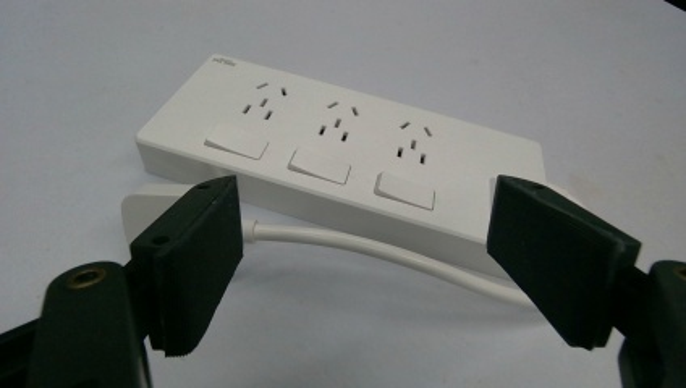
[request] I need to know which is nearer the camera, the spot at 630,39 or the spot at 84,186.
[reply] spot at 84,186
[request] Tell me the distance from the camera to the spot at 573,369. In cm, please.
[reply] 15.7
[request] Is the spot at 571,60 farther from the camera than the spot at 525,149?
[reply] Yes
